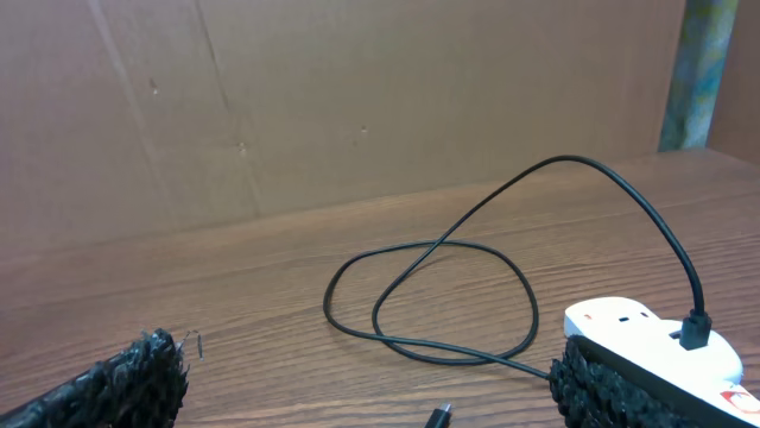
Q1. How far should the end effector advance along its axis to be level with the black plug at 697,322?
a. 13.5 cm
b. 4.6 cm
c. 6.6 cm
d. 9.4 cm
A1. b. 4.6 cm

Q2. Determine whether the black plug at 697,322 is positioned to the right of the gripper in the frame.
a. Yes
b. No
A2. a. Yes

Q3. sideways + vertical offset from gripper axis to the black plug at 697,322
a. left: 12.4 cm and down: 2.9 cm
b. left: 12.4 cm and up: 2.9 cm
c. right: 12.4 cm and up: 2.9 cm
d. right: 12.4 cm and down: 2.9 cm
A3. d. right: 12.4 cm and down: 2.9 cm

